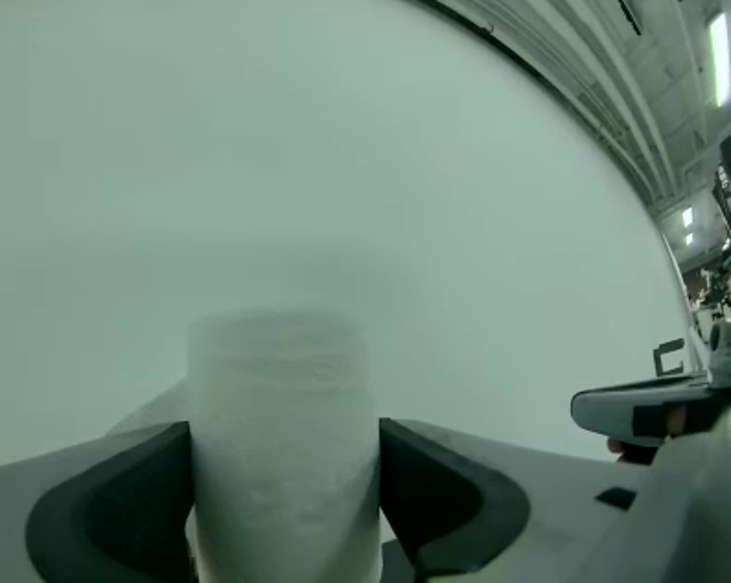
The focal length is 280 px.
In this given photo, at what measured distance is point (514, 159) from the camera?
0.482m

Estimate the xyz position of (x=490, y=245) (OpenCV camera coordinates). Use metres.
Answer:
(0.142, -0.050, 0.316)

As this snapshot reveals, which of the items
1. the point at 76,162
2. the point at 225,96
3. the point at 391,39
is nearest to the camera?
the point at 76,162

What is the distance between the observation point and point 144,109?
0.162 m

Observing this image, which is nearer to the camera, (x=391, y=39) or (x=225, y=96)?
(x=225, y=96)

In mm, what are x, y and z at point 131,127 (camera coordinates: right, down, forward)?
(-179, -138, 151)

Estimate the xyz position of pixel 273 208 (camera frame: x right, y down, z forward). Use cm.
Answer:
(-6.5, -6.2, 19.0)

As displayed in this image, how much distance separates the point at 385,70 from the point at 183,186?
398mm

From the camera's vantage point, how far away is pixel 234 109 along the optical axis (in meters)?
0.209

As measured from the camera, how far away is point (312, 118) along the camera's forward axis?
0.252m

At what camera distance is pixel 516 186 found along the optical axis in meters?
0.430

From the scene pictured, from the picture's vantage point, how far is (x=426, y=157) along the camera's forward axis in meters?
0.322

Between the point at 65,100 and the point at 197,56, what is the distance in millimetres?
155

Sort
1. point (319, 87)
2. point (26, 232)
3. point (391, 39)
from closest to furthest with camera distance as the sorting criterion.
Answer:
point (26, 232)
point (319, 87)
point (391, 39)

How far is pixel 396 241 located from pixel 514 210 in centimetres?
24.9

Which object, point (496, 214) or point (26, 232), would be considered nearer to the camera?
point (26, 232)

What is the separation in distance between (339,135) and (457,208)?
14.9 cm

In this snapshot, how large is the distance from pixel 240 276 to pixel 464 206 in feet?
0.868

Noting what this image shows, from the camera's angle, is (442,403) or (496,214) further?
(496,214)

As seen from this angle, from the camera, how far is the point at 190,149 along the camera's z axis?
6.76 inches

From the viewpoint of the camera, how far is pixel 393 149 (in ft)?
0.963

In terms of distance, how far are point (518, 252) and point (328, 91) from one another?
0.299m

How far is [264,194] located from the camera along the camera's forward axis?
0.625 ft
